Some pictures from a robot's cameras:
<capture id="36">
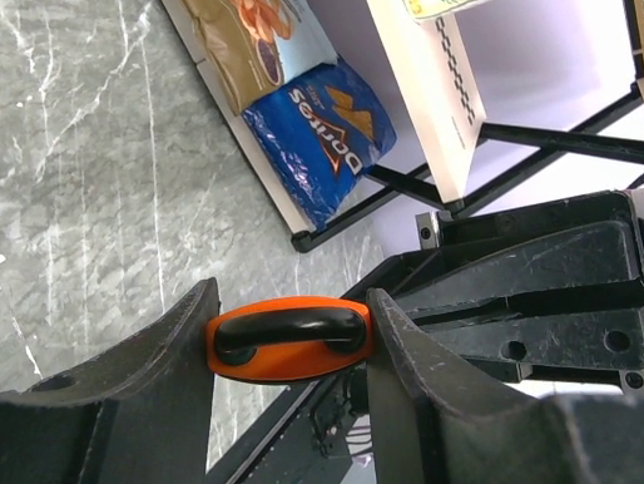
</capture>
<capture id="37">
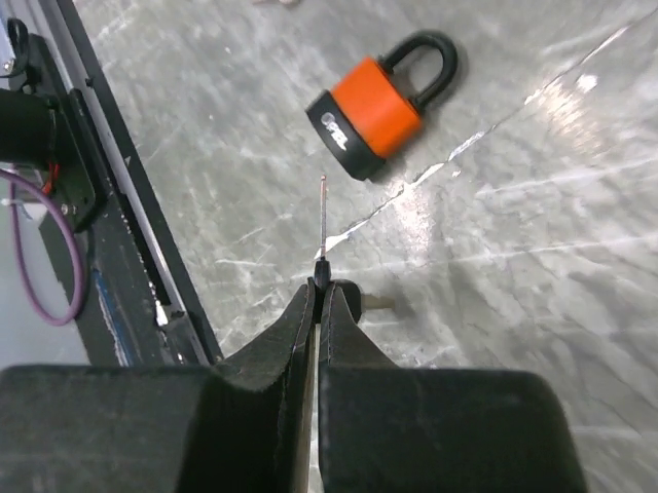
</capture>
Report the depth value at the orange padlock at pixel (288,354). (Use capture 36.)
About 13.2 cm
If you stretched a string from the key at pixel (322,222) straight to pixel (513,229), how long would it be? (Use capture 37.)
About 9.7 cm
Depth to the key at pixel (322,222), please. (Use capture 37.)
About 22.3 cm
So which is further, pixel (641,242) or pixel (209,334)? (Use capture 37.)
Pixel (209,334)
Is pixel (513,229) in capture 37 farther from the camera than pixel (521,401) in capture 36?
Yes
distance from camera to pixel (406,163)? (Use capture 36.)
About 83.8 cm
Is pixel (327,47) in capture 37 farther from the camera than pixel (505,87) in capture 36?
No
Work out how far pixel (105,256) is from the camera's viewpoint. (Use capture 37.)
About 34.5 cm
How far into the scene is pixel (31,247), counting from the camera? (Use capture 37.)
About 41.5 cm
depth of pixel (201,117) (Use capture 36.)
About 53.9 cm
